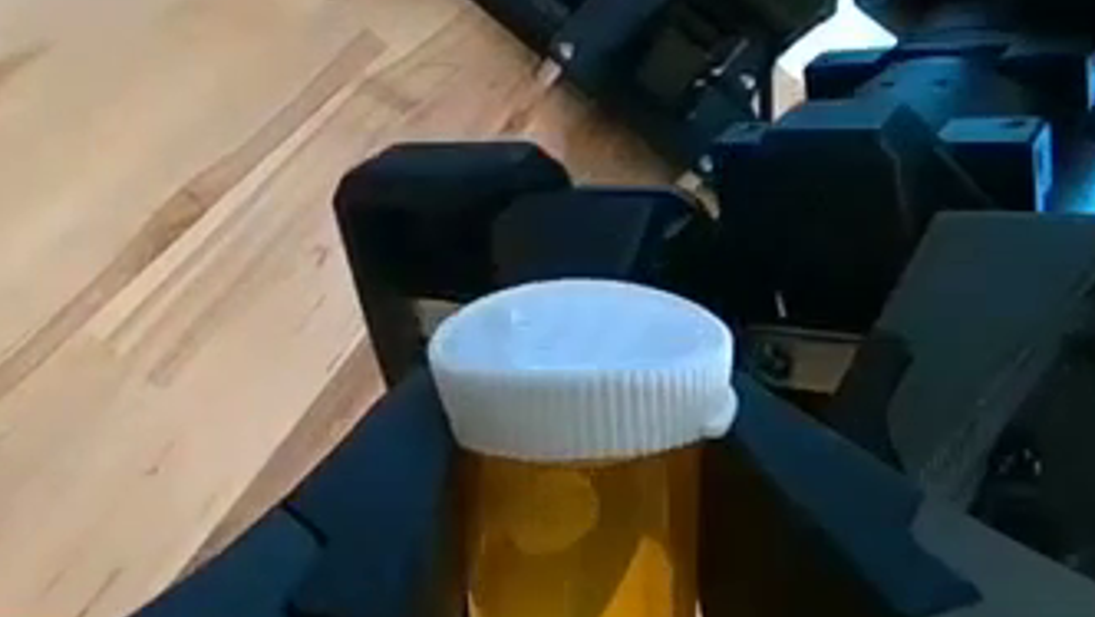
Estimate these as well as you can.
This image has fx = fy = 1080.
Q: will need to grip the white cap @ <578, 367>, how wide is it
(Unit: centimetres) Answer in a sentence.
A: Side to side, the width of the white cap @ <578, 367> is about 2.5 centimetres.
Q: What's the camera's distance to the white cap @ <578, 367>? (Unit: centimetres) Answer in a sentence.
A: In this image, the depth of the white cap @ <578, 367> is roughly 8.5 centimetres.
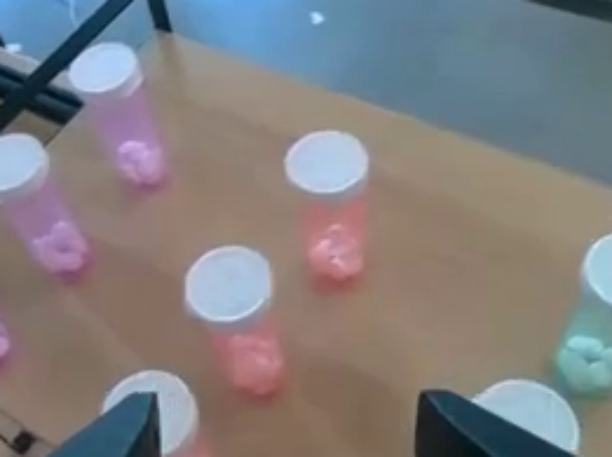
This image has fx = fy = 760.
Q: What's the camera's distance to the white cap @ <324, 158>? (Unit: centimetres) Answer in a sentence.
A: In this image, the depth of the white cap @ <324, 158> is roughly 24.6 centimetres.
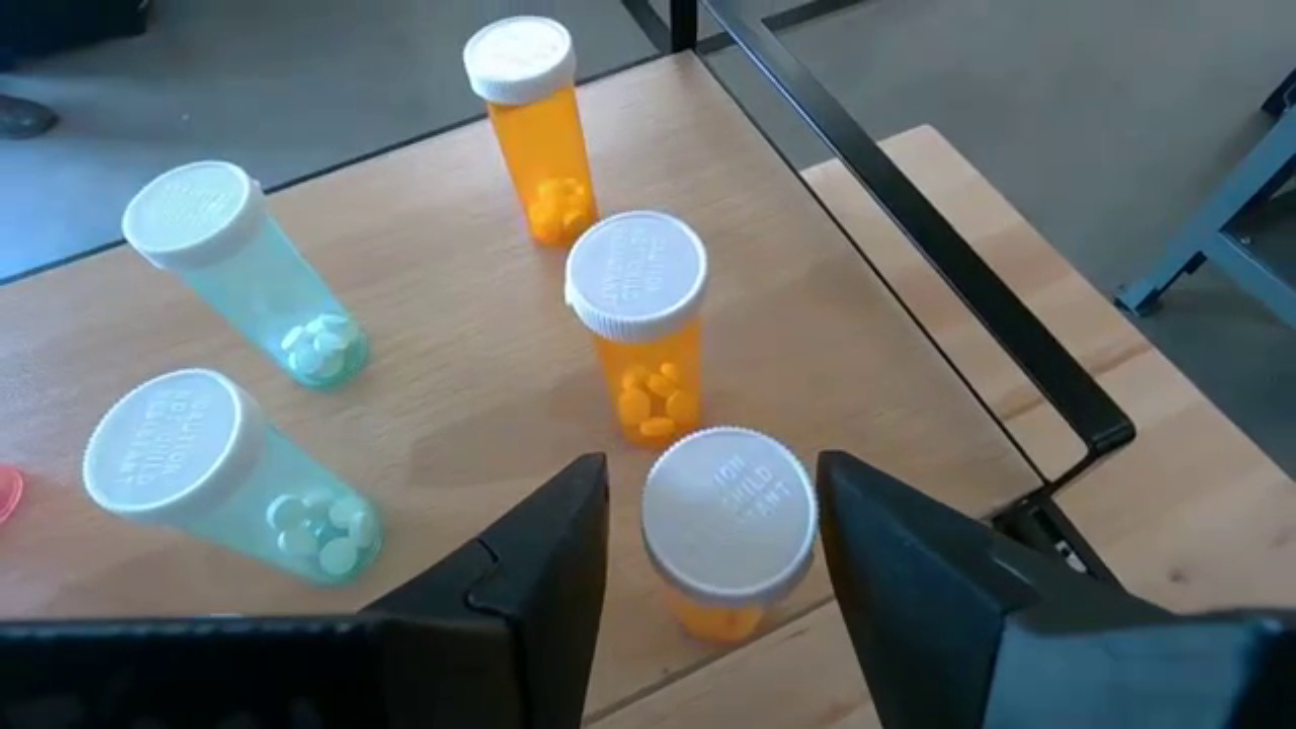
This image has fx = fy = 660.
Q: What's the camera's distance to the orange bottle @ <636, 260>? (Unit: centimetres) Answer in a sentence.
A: In this image, the depth of the orange bottle @ <636, 260> is roughly 12.7 centimetres.
